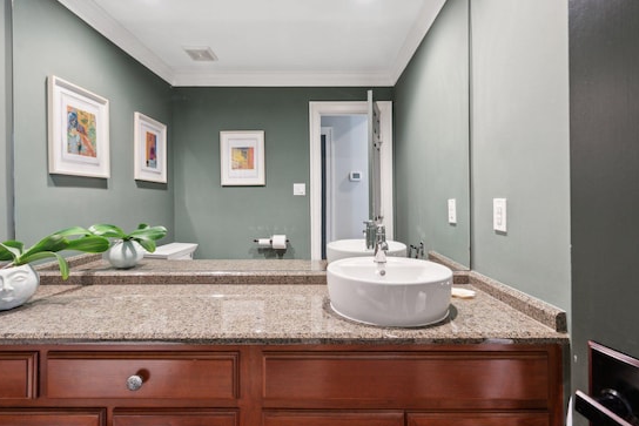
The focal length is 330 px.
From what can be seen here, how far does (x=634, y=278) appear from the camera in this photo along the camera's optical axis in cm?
36

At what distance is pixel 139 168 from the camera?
1488 mm

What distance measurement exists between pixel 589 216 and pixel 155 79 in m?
1.66

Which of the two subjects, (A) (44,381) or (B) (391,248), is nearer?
(A) (44,381)

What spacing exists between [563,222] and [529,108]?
0.36 m

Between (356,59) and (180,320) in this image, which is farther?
(356,59)

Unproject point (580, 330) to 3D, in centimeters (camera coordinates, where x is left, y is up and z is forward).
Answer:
(-36, -16, 45)

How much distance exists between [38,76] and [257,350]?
152 centimetres

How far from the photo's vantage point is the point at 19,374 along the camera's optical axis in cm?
94

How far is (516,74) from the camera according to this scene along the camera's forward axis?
1.06 metres

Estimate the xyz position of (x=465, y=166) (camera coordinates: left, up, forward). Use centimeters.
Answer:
(-62, 20, 139)

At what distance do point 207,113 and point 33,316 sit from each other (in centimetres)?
98

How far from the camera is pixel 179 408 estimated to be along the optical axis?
0.95 metres

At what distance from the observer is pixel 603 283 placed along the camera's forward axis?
0.41 meters

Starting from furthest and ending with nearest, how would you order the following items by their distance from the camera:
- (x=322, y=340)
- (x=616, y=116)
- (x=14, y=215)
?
(x=14, y=215) > (x=322, y=340) > (x=616, y=116)

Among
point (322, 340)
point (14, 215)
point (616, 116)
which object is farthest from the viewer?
point (14, 215)

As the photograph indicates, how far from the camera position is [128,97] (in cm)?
149

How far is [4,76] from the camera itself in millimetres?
1375

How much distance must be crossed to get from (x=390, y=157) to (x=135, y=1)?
1304mm

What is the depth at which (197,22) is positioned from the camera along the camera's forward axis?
4.71 ft

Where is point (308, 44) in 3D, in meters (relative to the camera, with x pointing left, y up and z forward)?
(0.05, 0.76, 1.46)

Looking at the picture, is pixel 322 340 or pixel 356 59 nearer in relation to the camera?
pixel 322 340

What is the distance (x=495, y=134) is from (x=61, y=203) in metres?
1.82
